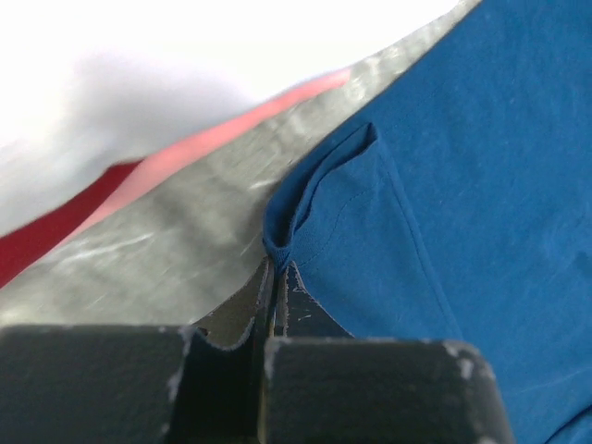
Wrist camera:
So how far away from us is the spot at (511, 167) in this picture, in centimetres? 22.9 centimetres.
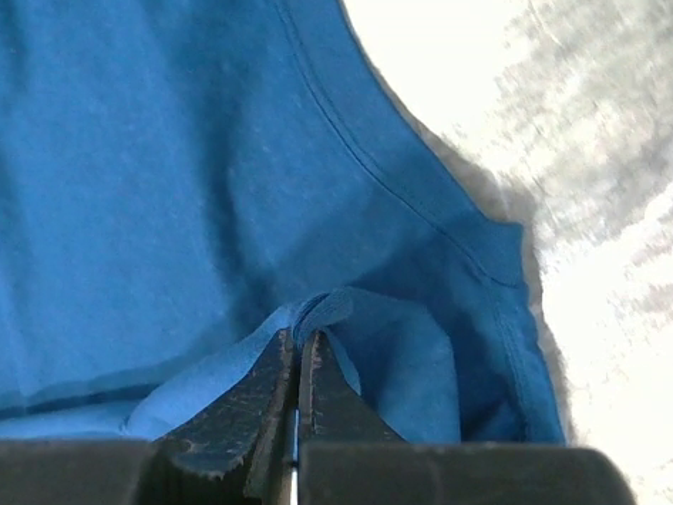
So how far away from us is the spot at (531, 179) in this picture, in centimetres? 19.0 centimetres.
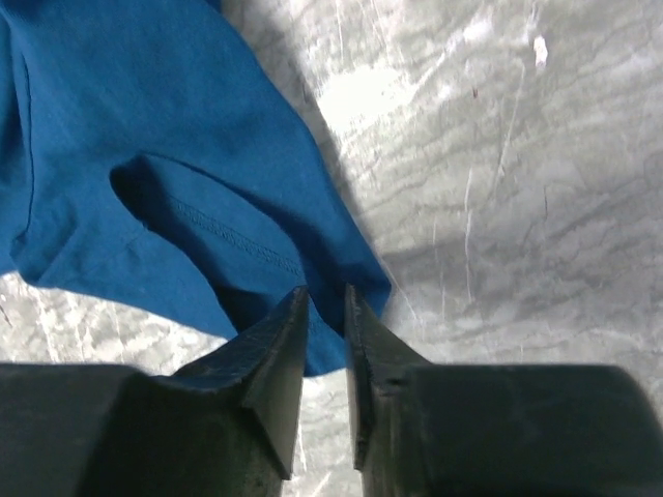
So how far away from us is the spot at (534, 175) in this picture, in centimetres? 13.3 centimetres.
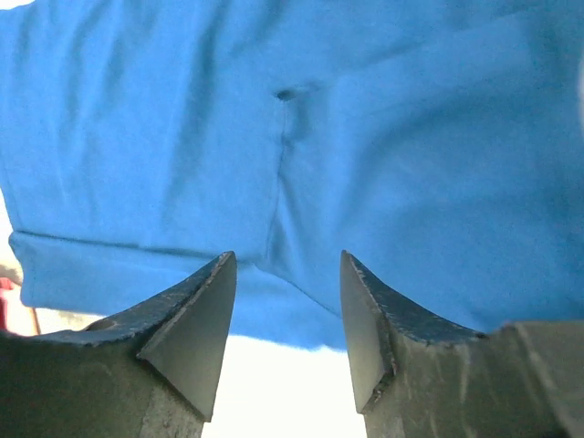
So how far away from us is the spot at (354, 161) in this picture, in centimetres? 23.4 centimetres.
